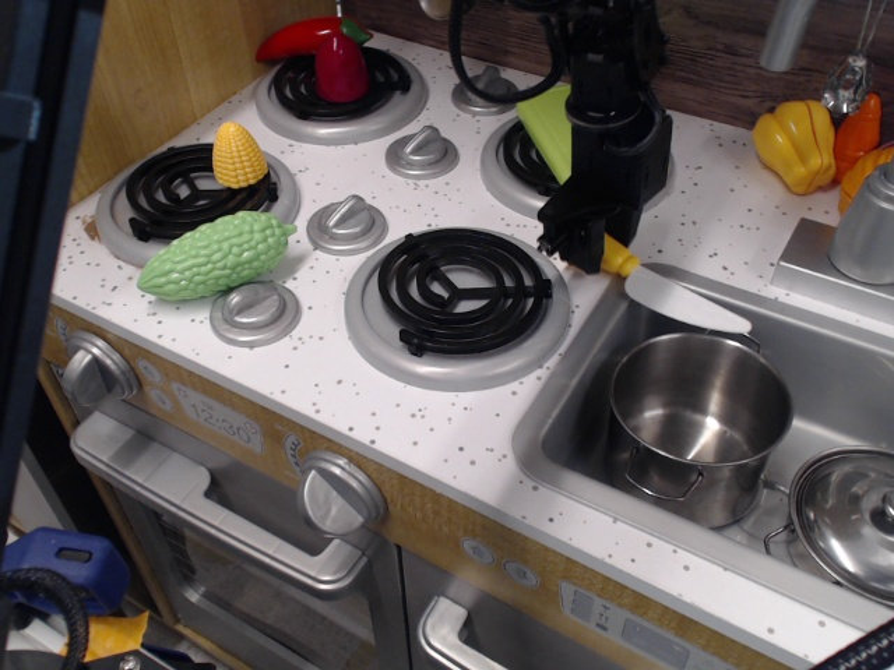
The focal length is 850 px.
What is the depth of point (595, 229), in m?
0.480
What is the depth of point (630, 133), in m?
0.428
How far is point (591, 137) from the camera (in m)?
0.448
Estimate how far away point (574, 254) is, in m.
0.513
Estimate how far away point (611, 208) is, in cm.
52.3
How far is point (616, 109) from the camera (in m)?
0.431
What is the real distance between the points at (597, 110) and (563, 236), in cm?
7.2
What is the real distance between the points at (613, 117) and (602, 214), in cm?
10.5
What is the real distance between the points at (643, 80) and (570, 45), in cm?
4.1
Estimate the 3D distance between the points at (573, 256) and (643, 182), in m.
0.081
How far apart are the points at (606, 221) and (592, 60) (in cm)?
13.6
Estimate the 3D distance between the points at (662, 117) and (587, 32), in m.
0.057
